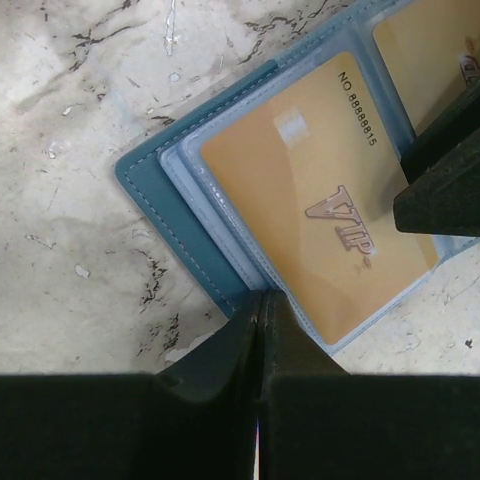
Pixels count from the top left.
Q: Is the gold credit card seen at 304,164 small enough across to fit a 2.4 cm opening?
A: Nope
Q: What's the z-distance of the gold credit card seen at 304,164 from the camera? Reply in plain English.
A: The distance between the lens and the gold credit card seen at 304,164 is 13.6 cm.
